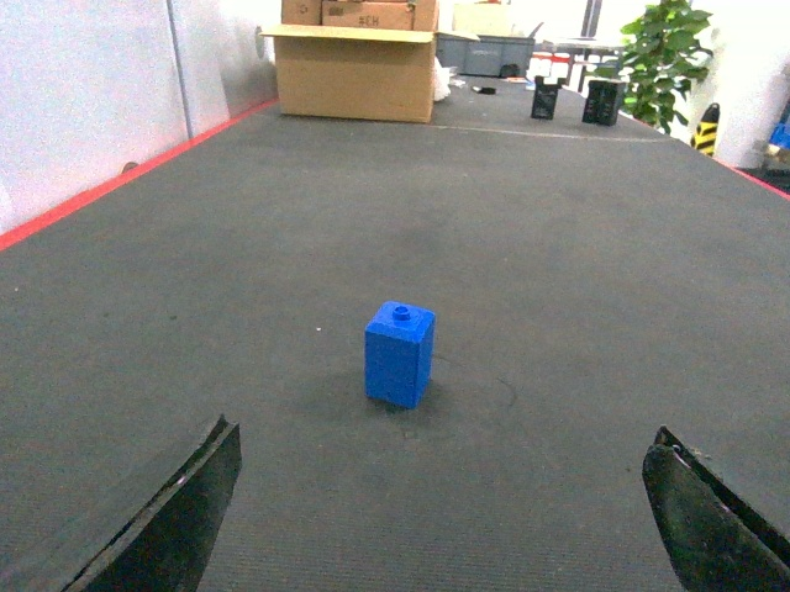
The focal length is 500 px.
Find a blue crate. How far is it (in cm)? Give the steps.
Pixel: (399, 336)
Edges: (394, 404), (401, 304)
Apparent size = √((401 - 394)² + (404 - 304)²) = 100 px
Real size ≈ 8.1 cm
Distance from the camera = focal length × real size / apparent size = 500 × 8.1 / 100 = 40.5 cm
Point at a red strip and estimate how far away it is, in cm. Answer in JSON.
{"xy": [89, 196], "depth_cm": 81.1}
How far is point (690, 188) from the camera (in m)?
1.002
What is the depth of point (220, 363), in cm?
44.2
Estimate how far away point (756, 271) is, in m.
0.669
